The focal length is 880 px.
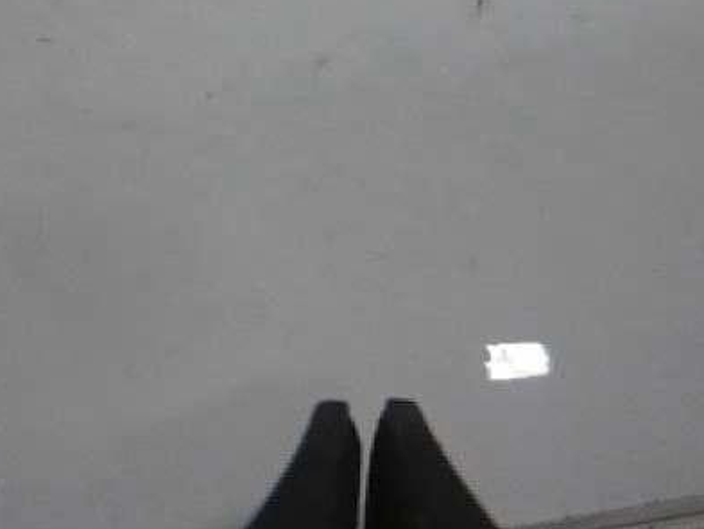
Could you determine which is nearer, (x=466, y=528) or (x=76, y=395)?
(x=466, y=528)

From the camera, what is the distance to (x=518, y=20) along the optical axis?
0.492ft

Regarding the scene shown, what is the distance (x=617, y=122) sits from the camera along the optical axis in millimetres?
149

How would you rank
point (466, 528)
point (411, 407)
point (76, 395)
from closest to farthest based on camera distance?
point (466, 528) < point (411, 407) < point (76, 395)

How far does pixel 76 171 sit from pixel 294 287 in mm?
41

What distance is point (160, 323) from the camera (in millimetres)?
145

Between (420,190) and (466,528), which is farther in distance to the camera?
(420,190)

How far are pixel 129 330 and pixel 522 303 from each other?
6.4 centimetres

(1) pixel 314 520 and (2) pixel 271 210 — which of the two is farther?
(2) pixel 271 210

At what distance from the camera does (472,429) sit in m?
0.145

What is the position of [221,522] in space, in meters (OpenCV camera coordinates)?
(-0.021, 0.041, 0.143)

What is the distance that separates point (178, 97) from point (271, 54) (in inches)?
0.68

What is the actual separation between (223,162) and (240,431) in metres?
0.044

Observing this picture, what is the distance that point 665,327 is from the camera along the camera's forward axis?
0.482ft

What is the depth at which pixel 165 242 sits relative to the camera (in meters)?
0.146

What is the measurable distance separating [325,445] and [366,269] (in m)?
0.051

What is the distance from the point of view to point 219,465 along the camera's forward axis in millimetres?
144

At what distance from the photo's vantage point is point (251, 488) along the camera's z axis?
0.144 meters

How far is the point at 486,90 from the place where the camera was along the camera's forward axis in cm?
14.9

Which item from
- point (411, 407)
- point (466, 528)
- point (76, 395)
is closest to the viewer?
point (466, 528)

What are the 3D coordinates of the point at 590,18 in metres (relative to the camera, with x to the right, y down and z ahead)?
(0.041, -0.043, 0.151)

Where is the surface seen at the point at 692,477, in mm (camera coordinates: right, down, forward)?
(55, 34, 146)
